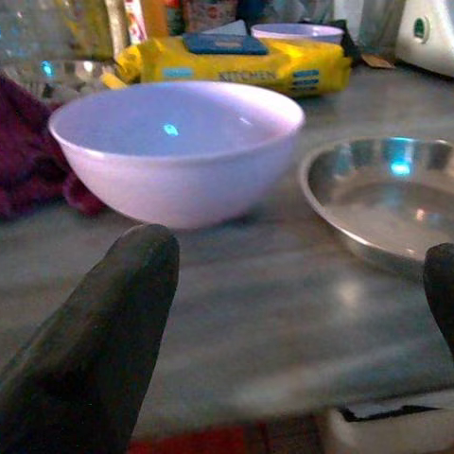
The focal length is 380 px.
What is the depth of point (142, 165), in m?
0.187
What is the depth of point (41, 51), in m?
0.595
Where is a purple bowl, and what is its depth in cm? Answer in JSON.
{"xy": [178, 147], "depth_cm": 27.2}
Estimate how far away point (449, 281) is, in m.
0.091
